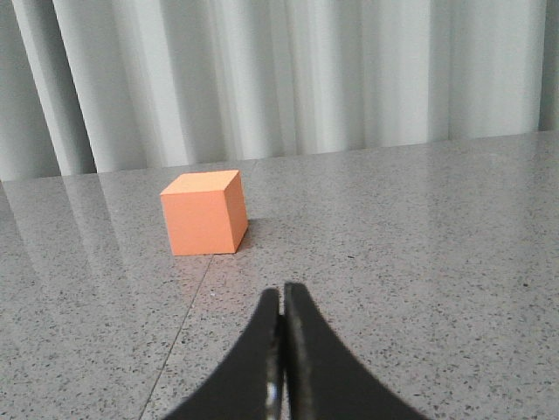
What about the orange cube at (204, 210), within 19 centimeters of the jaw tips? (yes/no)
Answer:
no
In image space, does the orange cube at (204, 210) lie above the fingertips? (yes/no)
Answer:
yes
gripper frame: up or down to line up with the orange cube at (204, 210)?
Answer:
down
